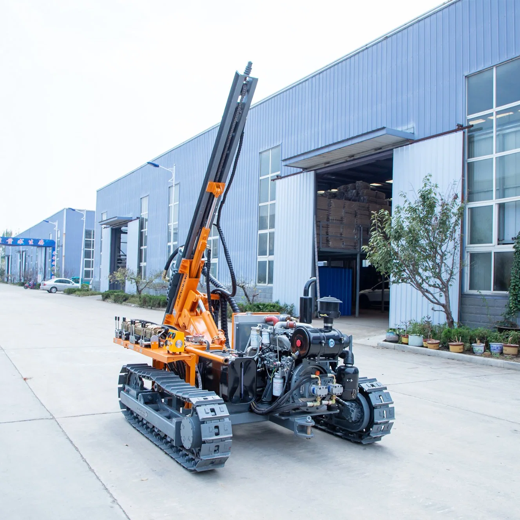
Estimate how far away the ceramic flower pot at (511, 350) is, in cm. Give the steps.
Edge pixels: (502, 349), (518, 349)
Actual size: about 36.0 cm
Size in the image = 518 - 502 = 16 px
Focal length: about 510 px
Depth = focal length * actual size / size in the image = 510 * 36.0 / 16 = 1147.5 cm
